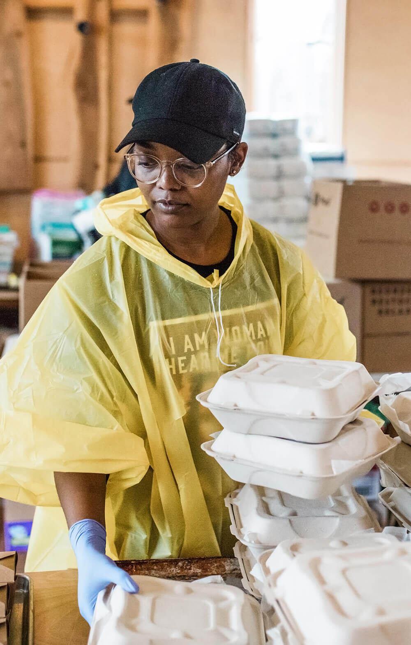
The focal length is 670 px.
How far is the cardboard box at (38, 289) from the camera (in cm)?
257.8
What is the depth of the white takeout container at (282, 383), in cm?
103.9
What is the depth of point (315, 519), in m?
1.121
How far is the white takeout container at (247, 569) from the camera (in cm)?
108.2
